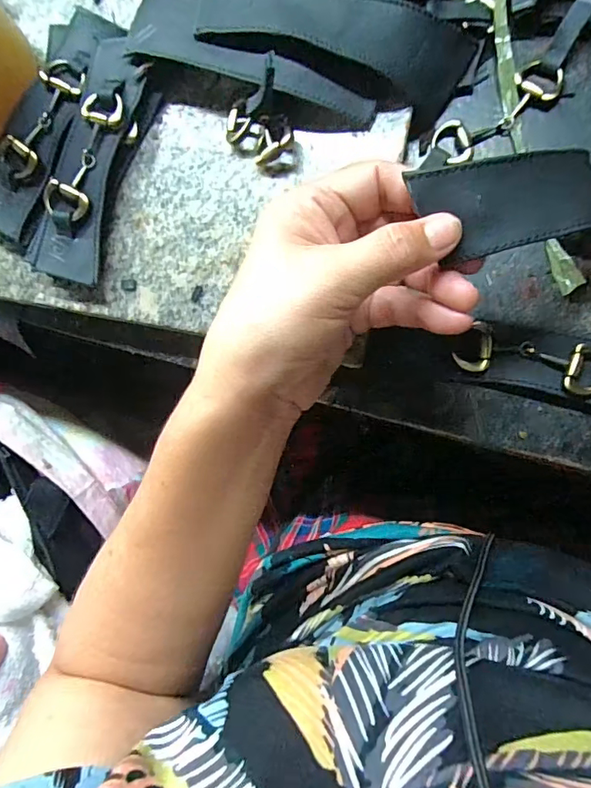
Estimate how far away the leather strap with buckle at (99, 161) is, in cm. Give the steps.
Opposite edges: (127, 35), (48, 275)
Real size ≈ 14.1 cm
Size in the image = sqrt((127 - 48)^2 + (275 - 35)^2) = 253 px
Focal length ≈ 470 px
Depth = focal length * real size / size in the image = 470 * 14.1 / 253 = 26.2 cm
